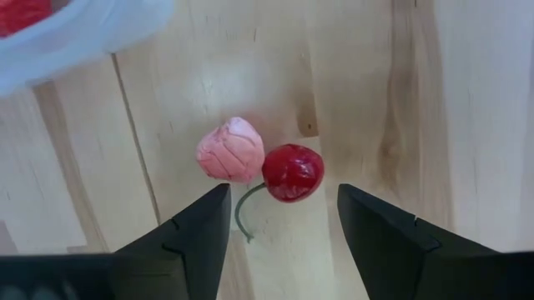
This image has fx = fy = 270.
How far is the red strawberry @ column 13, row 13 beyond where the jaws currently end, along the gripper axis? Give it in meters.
Projected onto the approach axis, the distance from the fingertips to the red strawberry @ column 13, row 13 comes to 0.015 meters.
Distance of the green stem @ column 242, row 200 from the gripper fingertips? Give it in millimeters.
The separation between the fingertips and the green stem @ column 242, row 200 measures 34 millimeters.
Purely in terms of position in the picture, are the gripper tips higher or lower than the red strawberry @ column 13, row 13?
In the picture, the gripper tips appear lower than the red strawberry @ column 13, row 13.
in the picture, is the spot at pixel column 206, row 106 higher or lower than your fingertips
The spot at pixel column 206, row 106 is higher in the picture.
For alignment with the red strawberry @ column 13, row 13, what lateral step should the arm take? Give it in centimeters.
The left/right displacement of the red strawberry @ column 13, row 13 relative to the tool tip is 10.4 centimeters left.
